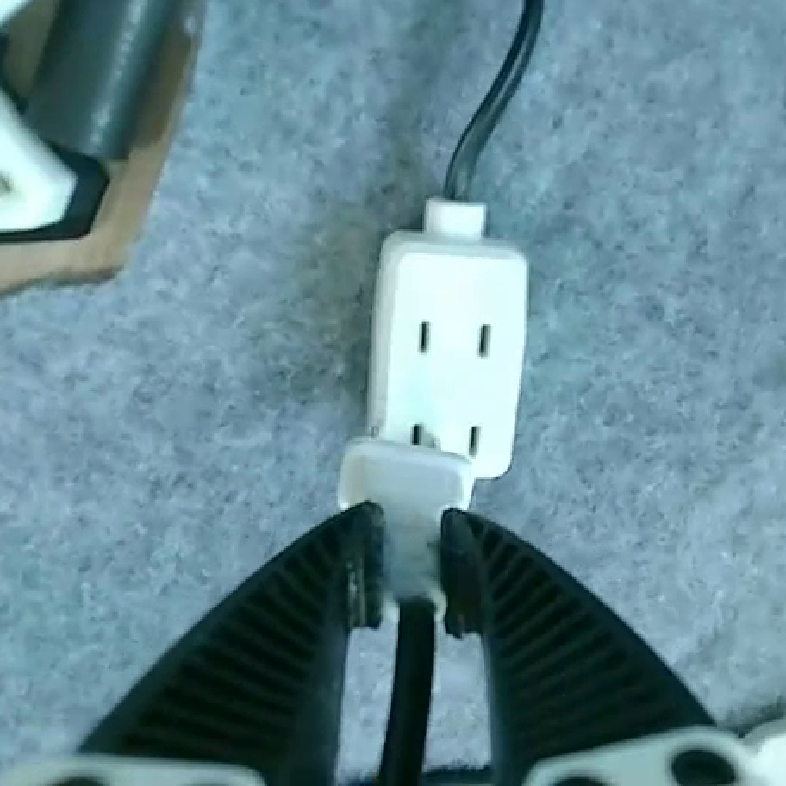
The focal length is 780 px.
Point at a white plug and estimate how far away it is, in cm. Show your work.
Position in the image: (449, 330)
Edge pixels: (373, 329), (524, 346)
Span in the image = √((524 - 373)² + (346 - 329)²) = 152 px
Real span ≈ 2.9 cm
Distance = focal length × real span / span in the image = 780 × 2.9 / 152 = 14.9 cm
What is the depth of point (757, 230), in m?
0.177
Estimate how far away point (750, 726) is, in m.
0.226
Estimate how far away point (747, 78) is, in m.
0.166
